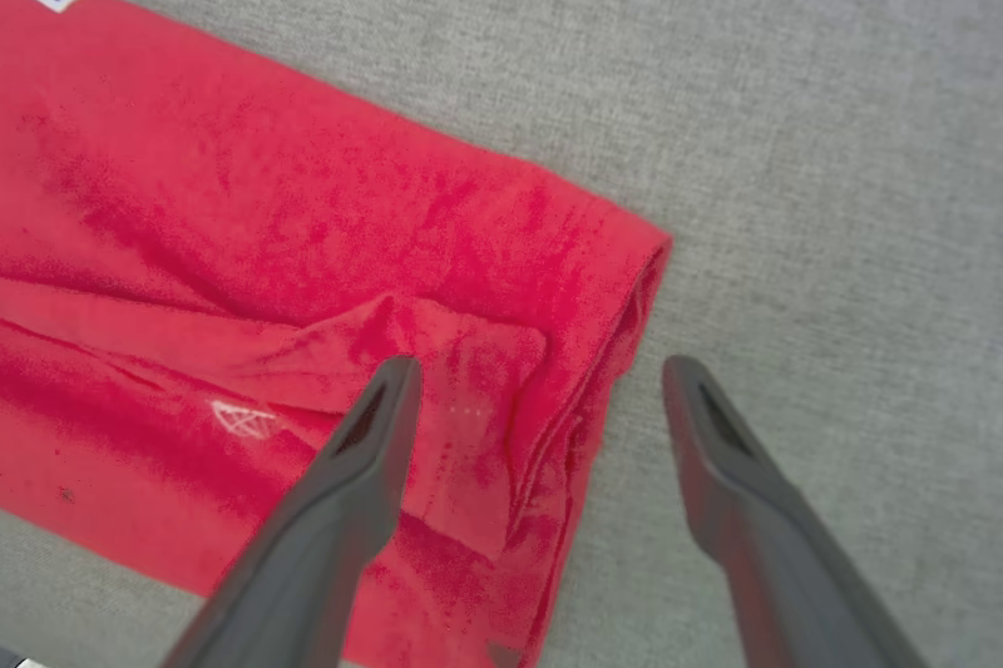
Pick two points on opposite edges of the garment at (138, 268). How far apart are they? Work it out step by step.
Real span ≈ 12.9 cm
Edges: (37, 522), (228, 45)
Span in the image = √((228 - 37)² + (522 - 45)²) = 514 px
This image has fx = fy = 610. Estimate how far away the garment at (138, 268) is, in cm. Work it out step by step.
Depth = focal length × real span / span in the image = 610 × 12.9 / 514 = 15.3 cm
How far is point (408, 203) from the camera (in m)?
0.142
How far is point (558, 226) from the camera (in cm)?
13.6
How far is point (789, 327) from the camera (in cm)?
13.8
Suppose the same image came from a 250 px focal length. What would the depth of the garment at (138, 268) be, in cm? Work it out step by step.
Depth = focal length × real span / span in the image = 250 × 12.9 / 514 = 6.3 cm
